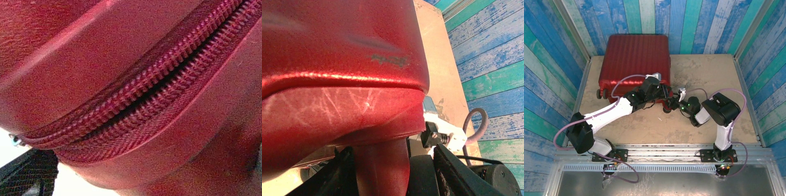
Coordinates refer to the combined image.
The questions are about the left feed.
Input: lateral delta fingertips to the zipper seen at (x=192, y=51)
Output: right 1.1 cm
